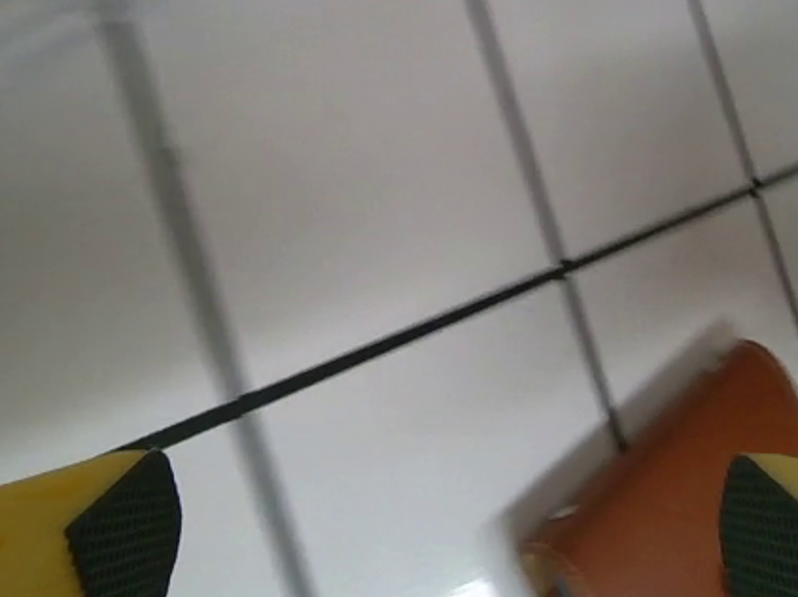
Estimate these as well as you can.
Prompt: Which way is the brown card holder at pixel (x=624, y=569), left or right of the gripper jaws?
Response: right

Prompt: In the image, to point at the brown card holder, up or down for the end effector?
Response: down

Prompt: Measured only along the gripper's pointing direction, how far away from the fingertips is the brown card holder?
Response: 5.8 centimetres

